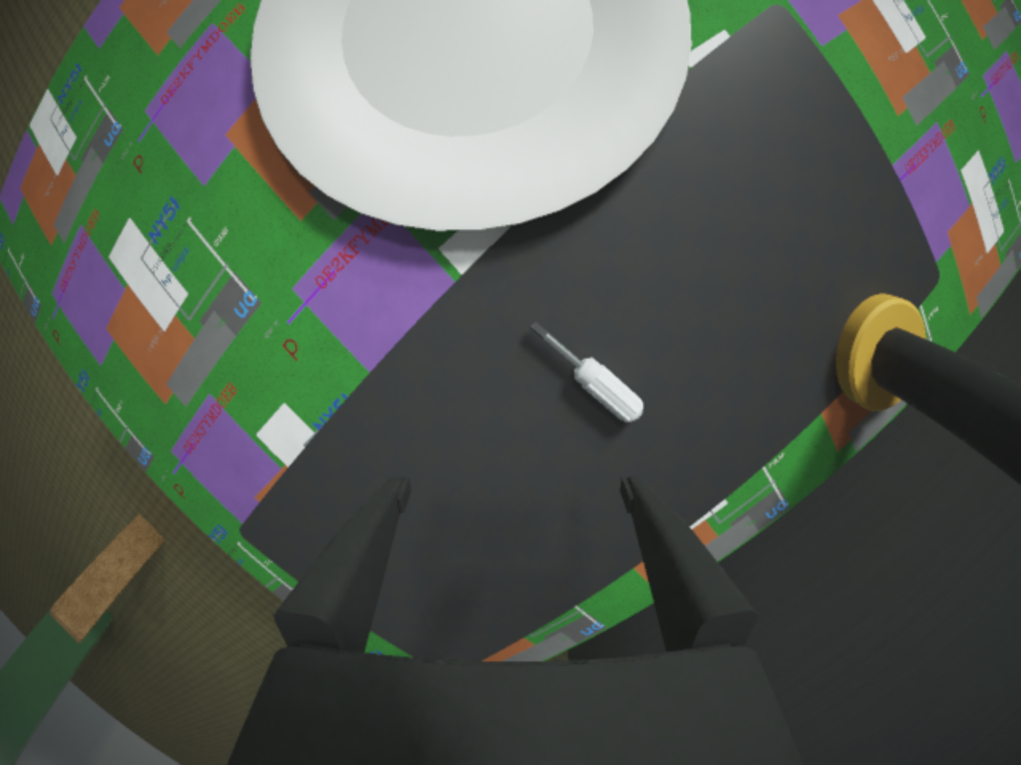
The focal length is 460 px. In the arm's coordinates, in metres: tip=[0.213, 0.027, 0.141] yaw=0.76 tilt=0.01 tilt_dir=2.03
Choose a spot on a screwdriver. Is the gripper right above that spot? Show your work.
Screwdriver: pixel (597, 381)
Spot straight below the gripper: (514, 379)
Gap right in the image ≈ 0.049 m
Gap up in the image ≈ 0.005 m
Image right, in the arm's axes = (cos(yaw), sin(yaw)) = (cos(0.76), sin(0.76)) = (0.725, 0.689)
Image up, in the arm's axes = (-sin(yaw), cos(yaw)) = (-0.689, 0.725)
Move = gap right × image right + gap up × image up = 0.049 × (0.725, 0.689) + 0.005 × (-0.689, 0.725) = (0.032, 0.037) m
Goal = tip + move = (0.213, 0.027) + (0.032, 0.037) = (0.245, 0.064) m
Distance to move = √(0.032² + 0.037²) = 0.049 m
Lined up (within 0.02 m)? 0.049 ≥ 0.02, so no
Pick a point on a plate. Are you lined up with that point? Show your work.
Plate: pixel (466, 99)
Spot straight below the gripper: (514, 379)
Gap right in the image ≈ -0.028 m
Gap up in the image ≈ 0.173 m
Image right, in the arm's axes = (cos(yaw), sin(yaw)) = (cos(0.76), sin(0.76)) = (0.725, 0.689)
Image up, in the arm's axes = (-sin(yaw), cos(yaw)) = (-0.689, 0.725)
Move = gap right × image right + gap up × image up = -0.028 × (0.725, 0.689) + 0.173 × (-0.689, 0.725) = (-0.139, 0.106) m
Goal = tip + move = (0.213, 0.027) + (-0.139, 0.106) = (0.074, 0.133) m
Distance to move = √((-0.139)² + 0.106²) = 0.175 m
Lined up (within 0.02 m)? 0.175 ≥ 0.02, so no
